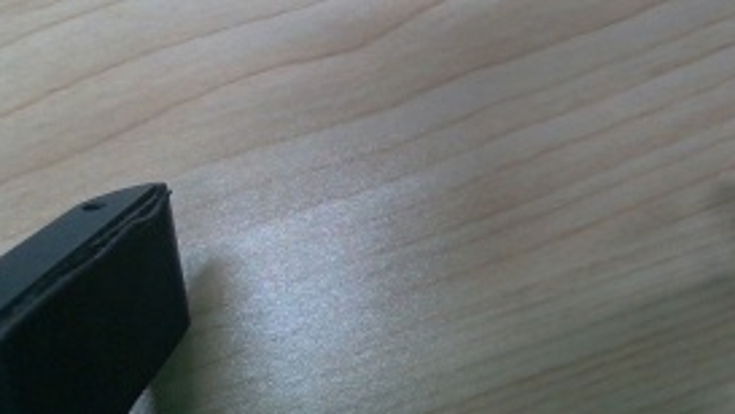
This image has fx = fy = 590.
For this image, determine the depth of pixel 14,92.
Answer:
0.121 m.
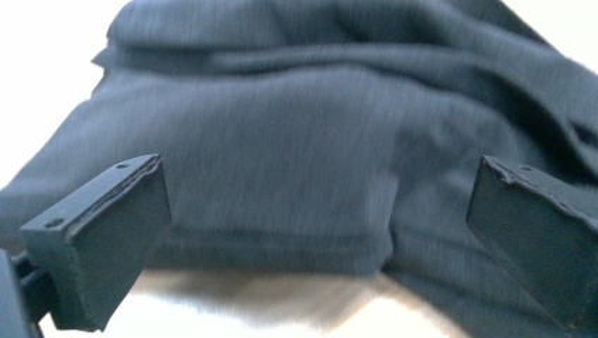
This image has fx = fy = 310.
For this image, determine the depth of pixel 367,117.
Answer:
0.131 m.
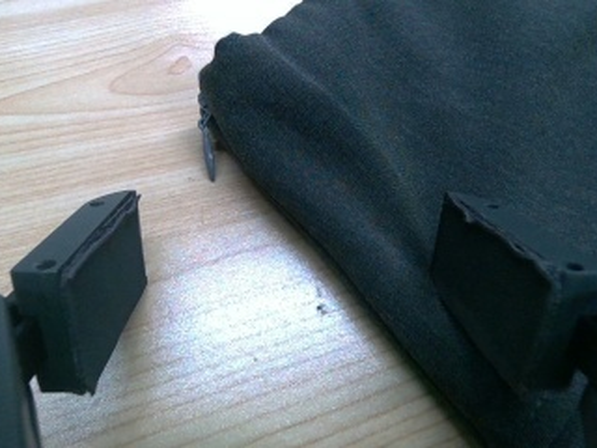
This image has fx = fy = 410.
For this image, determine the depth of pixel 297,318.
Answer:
0.100 m.
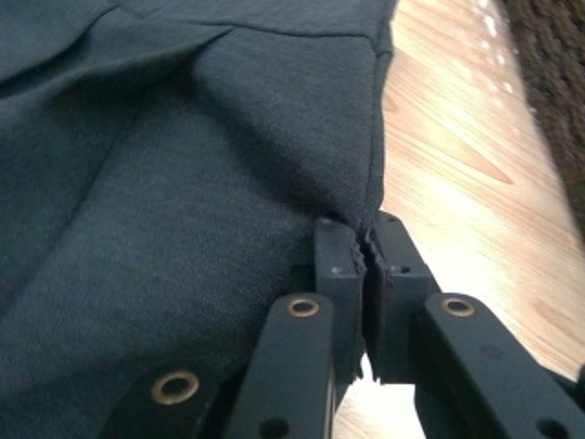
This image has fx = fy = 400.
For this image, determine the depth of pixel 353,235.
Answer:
0.109 m.
